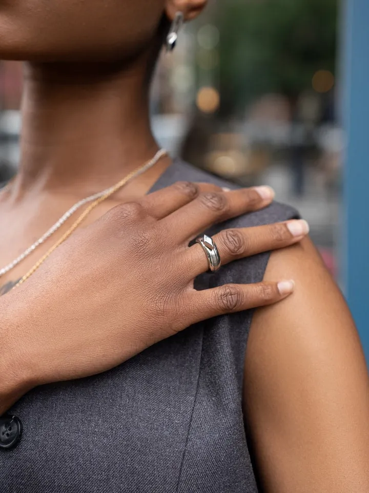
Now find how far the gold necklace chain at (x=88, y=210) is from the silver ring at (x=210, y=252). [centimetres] About 10.2 centimetres, straight-line.
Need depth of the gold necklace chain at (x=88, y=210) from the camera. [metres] It's 0.592 metres away.
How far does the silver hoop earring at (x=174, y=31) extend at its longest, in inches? 1.0 inches or so.
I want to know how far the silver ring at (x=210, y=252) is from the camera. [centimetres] It's 52.5 centimetres away.
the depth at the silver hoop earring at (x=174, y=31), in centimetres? The depth is 59.0 centimetres.
